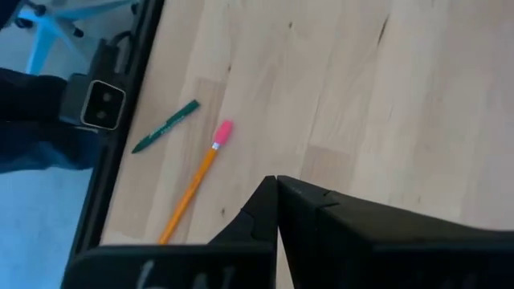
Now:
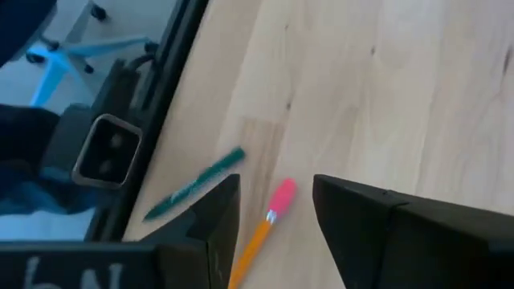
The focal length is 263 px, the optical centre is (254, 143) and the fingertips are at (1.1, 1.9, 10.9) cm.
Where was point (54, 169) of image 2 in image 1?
[66, 118]
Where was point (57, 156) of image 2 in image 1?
[66, 109]
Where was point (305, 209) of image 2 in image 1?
[238, 140]
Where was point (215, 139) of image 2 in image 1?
[178, 94]
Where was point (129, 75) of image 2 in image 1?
[112, 49]
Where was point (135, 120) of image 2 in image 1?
[119, 83]
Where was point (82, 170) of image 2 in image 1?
[85, 118]
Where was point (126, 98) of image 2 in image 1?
[111, 67]
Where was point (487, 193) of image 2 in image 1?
[356, 129]
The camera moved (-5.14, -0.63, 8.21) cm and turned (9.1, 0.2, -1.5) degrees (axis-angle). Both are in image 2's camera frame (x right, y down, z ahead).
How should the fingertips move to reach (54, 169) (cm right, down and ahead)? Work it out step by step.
Same point in image 1: (66, 118)
Lens distortion: small, but there's too little parallax to triangulate reliably
Depth: about 15.2 cm
Right of the camera: about -11.8 cm
Down from the camera: about 1.6 cm
From the fingertips = (right, down, depth) - fingertips = (-11.8, 1.6, 15.2) - (1.1, 1.9, 10.9) = (-12.9, -0.3, 4.3) cm
Between the fingers? no
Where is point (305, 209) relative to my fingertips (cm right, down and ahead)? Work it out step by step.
Same point in image 1: (238, 140)
Lens distortion: small
With the camera's turn undone = (238, 140) rotated by (-9.1, -0.2, 1.5) degrees = (236, 182)
Shift in x = 236 - 305 = -69 px
Pixels from centre = 236 - 254 = -18 px
Depth = (focal length * move right - pixels from centre * move ahead) / shift = (263 * (-5.14) - (-18) * 8.21) / (-69) = (-1351.82 - (-147.78)) / (-69) = -1204.04 / (-69) = 17.4 cm
Right of the camera = (x - centre x) * depth / focal length = (305 - 254) * 17.4 / 263 = 3.4 cm
Down from the camera = (y - centre y) * depth / focal length = (209 - 143) * 17.4 / 263 = 4.4 cm
From the fingertips = (right, down, depth) - fingertips = (3.4, 4.4, 17.4) - (1.1, 1.9, 10.9) = (2.3, 2.5, 6.5) cm
Between the fingers? no
